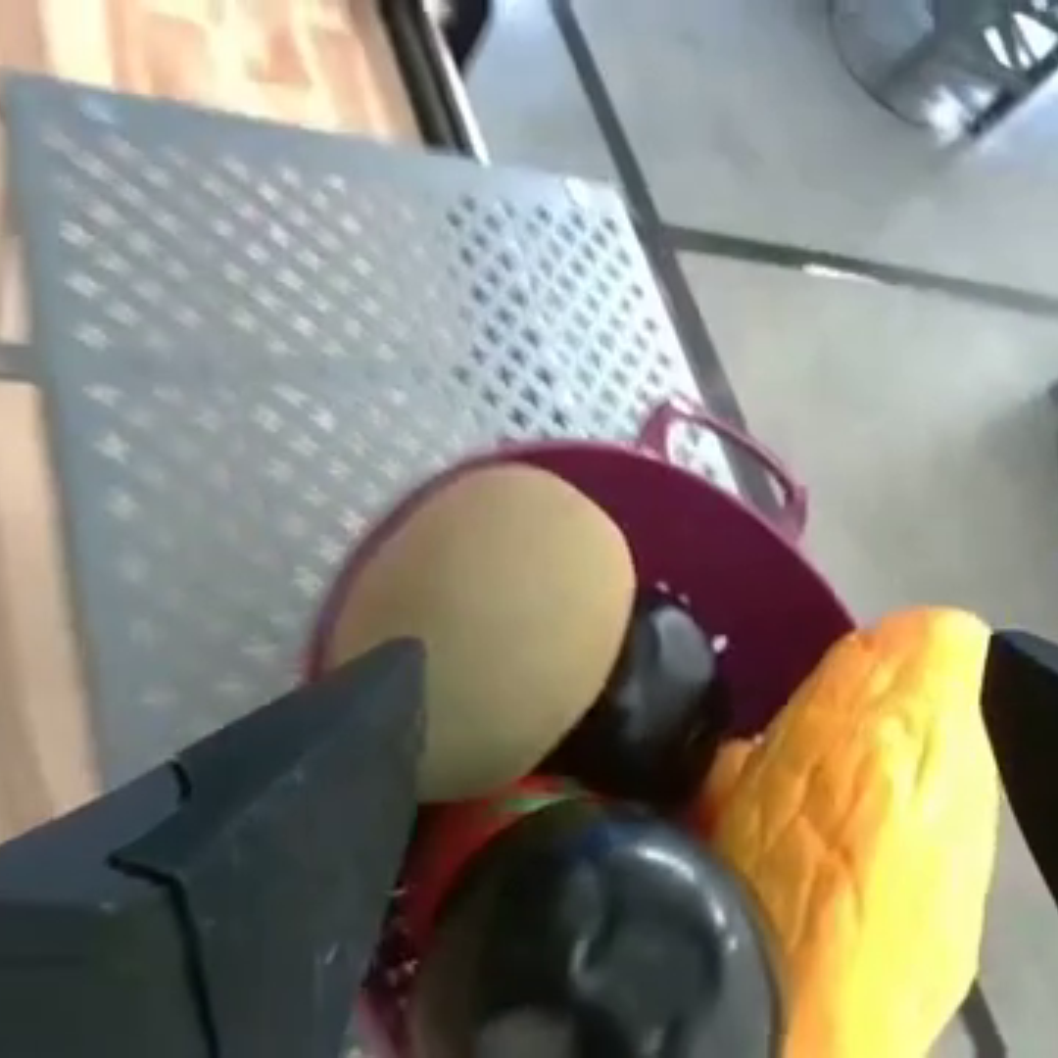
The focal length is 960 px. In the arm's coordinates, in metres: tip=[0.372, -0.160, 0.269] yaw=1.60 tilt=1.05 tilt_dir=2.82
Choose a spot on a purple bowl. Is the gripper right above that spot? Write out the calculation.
Purple bowl: at (750, 574)
Going straight down, the gripper lands at: (545, 801)
Offset right in the picture: about 0.071 m
Offset up in the picture: about 0.081 m
Picture right, in the arm's axes = (cos(yaw), sin(yaw)) = (cos(1.60), sin(1.60)) = (-0.029, 1.000)
Picture up, in the arm's axes = (-sin(yaw), cos(yaw)) = (-1.000, -0.029)
Move = offset right * picture right + offset up * picture up = 0.071 * (-0.029, 1.000) + 0.081 * (-1.000, -0.029) = (-0.083, 0.069) m
Goal = tip + move = (0.372, -0.160) + (-0.083, 0.069) = (0.289, -0.091) m
Length of the move = sqrt((-0.083)^2 + 0.069^2) = 0.108 m
Lined up (within 0.02 m)? 0.108 >= 0.02, so no
